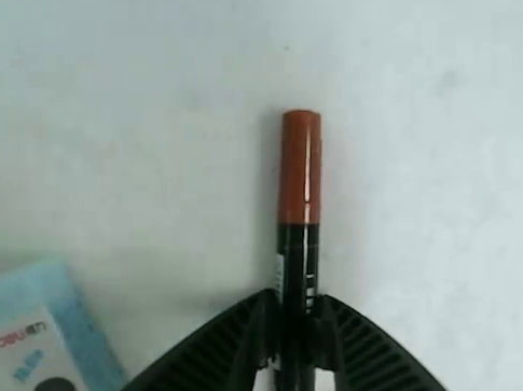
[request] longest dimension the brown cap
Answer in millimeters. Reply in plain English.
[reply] I'd guess 29 mm.
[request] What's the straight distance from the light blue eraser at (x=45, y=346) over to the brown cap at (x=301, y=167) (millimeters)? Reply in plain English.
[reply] Around 75 mm.
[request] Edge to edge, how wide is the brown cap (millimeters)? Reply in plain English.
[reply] About 10 mm, judging by the image.
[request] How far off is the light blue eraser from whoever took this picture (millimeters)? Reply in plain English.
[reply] I'd estimate 116 mm.
